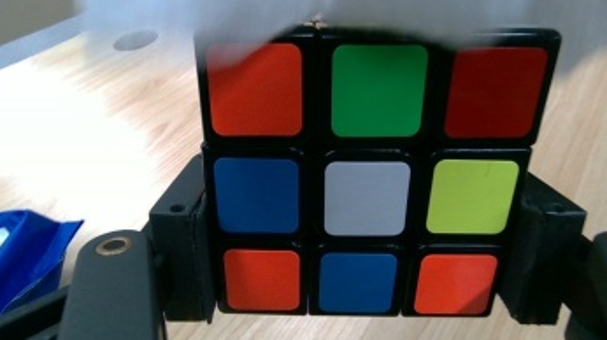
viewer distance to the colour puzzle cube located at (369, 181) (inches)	3
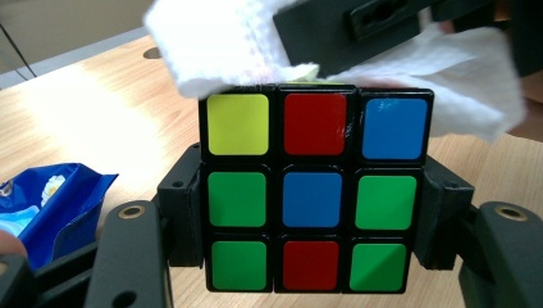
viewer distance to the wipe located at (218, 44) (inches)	3
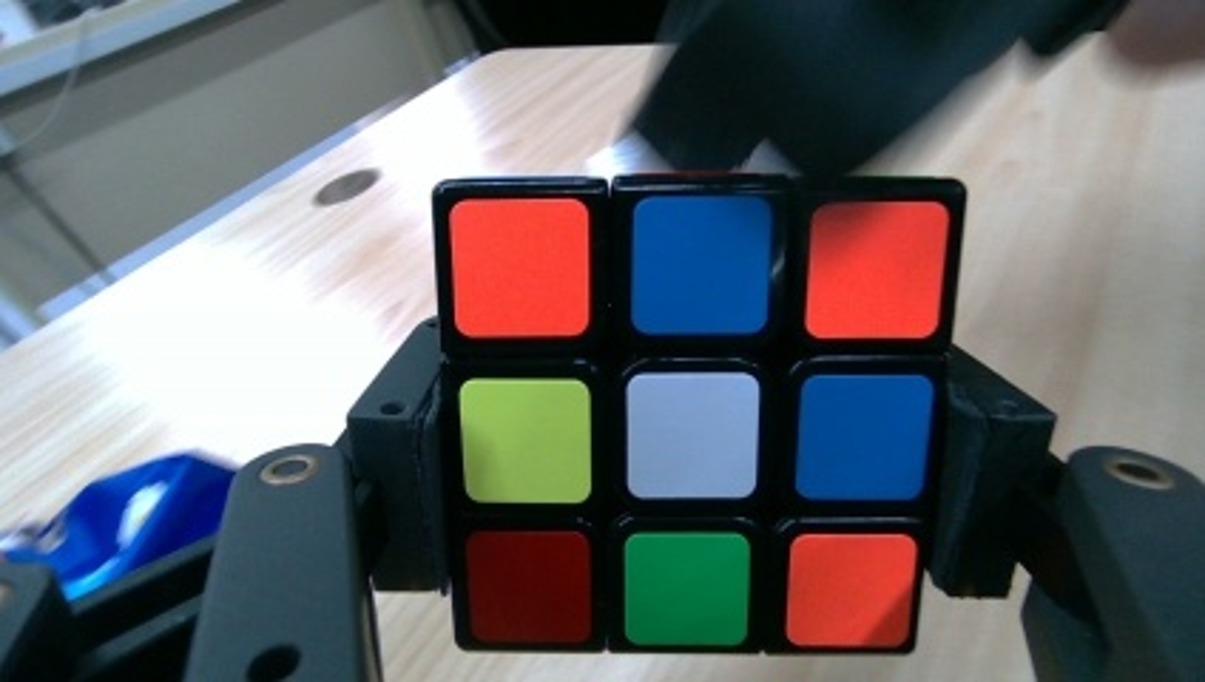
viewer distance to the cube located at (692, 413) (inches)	3
